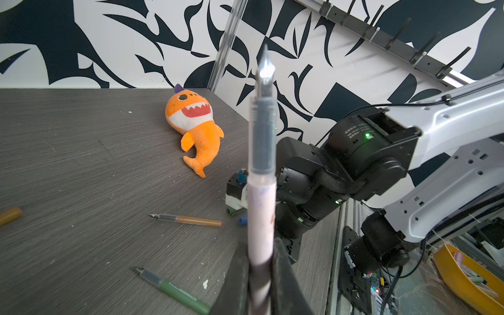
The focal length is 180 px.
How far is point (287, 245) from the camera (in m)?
0.260
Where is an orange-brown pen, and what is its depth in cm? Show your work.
Pixel: (181, 219)
Edges: (150, 215), (221, 224)
Span in pixels = √((221 − 150)² + (224 − 215)²) = 72 px
Real span ≈ 12.1 cm
Distance = focal length × real span ÷ span in pixels = 180 × 12.1 ÷ 72 = 30.2 cm
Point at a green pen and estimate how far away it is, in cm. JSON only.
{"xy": [161, 283], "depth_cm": 23.6}
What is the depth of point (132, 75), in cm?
55.4
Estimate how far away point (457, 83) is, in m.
0.466
